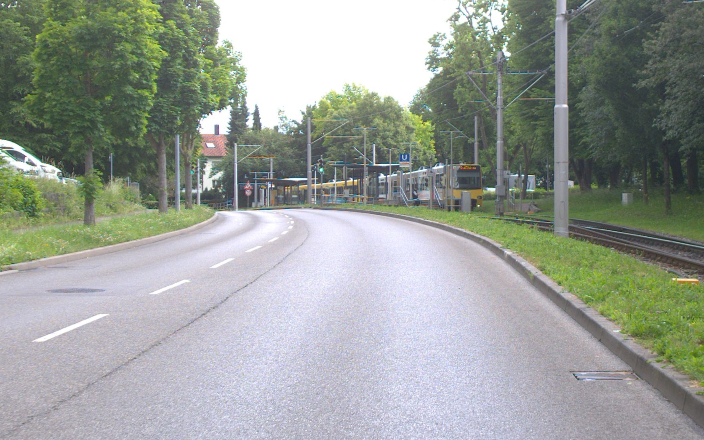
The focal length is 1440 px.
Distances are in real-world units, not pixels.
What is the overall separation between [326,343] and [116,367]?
244cm

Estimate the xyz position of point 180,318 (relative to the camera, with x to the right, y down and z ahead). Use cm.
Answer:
(-196, 111, 1643)

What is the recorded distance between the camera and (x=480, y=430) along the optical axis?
899 cm

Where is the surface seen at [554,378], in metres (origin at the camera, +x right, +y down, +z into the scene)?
(1.59, 1.23, 11.32)

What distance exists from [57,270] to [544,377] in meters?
16.1

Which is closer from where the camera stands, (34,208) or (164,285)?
(164,285)

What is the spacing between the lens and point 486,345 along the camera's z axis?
13.5 meters

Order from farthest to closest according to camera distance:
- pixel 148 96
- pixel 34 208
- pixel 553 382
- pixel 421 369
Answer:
pixel 34 208 > pixel 148 96 > pixel 421 369 > pixel 553 382

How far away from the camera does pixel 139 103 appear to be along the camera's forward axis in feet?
120

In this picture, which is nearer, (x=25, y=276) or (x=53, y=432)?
(x=53, y=432)

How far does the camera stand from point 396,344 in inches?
539

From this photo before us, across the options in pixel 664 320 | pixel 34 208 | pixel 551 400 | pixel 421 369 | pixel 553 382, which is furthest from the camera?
pixel 34 208

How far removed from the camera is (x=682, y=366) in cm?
1089

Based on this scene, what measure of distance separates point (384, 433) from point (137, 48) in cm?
2713

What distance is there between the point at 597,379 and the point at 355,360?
216 centimetres

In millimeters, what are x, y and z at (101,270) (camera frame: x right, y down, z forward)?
(-4491, 906, 25770)

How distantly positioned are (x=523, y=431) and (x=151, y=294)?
38.6 feet

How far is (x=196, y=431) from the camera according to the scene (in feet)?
29.1

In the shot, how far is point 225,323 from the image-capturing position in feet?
51.8

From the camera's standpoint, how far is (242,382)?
11.0m

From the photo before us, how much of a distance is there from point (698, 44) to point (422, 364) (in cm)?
3825

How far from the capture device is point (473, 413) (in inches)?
376

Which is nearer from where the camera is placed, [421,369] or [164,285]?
[421,369]
